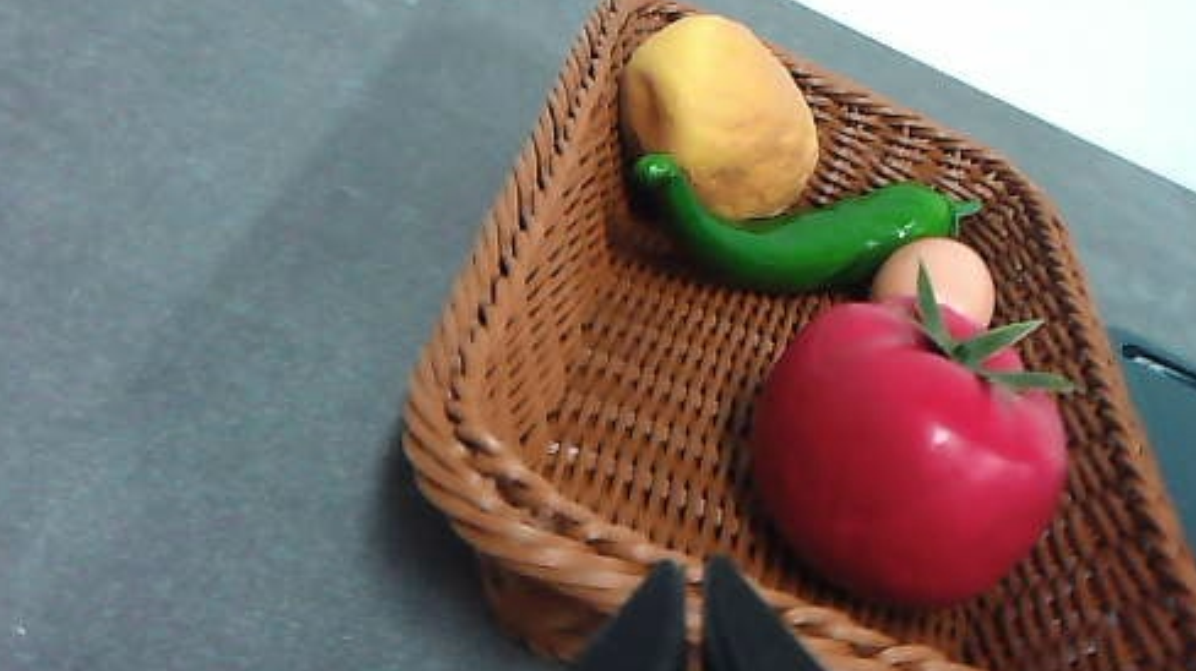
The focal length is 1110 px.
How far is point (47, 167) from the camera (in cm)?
30.2
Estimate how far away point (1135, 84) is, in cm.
75.8
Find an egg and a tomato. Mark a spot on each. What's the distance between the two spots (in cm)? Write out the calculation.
Egg: pixel (961, 280), depth ≈ 38.9 cm
Tomato: pixel (912, 471), depth ≈ 25.2 cm
Offset in the image plane ≈ 6.6 cm
Depth offset = 38.9 - 25.2 = 13.7 cm
Straight-line distance = √(offset in the image plane² + depth offset²) = √(6.6² + 13.7²) = 15.2 cm
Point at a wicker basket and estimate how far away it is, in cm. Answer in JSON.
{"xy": [586, 378], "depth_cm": 32.0}
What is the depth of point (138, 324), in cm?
27.4
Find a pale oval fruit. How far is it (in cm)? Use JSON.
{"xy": [711, 101], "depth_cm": 34.9}
